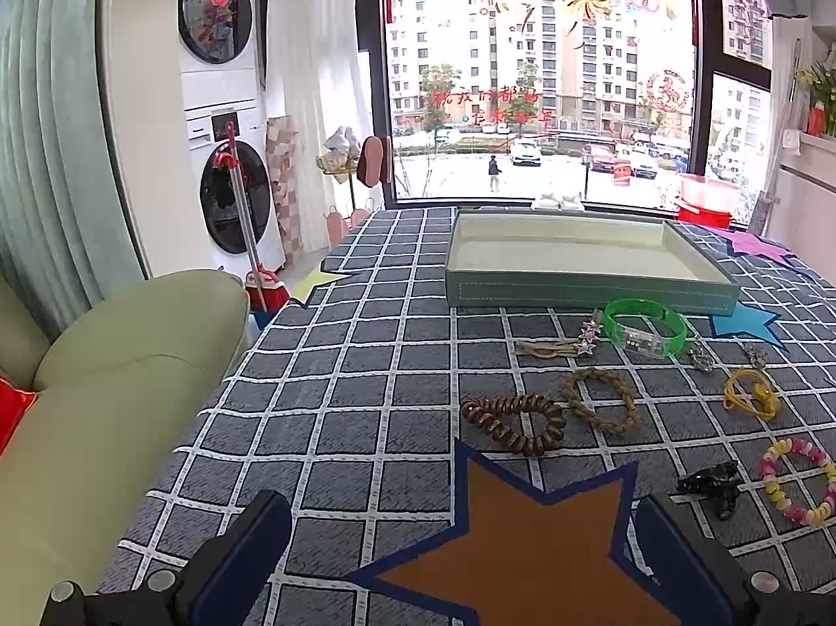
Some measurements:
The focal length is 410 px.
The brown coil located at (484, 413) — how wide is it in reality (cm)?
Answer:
Something like 4.7 cm.
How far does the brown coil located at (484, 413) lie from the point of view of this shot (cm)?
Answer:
I'd say 22.8 cm.
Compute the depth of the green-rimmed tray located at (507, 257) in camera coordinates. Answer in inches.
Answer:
Depth: 17.7 in.
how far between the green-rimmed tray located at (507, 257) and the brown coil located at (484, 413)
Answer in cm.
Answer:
roughly 27.3 cm
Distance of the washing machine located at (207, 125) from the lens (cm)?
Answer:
111.8 cm or so.
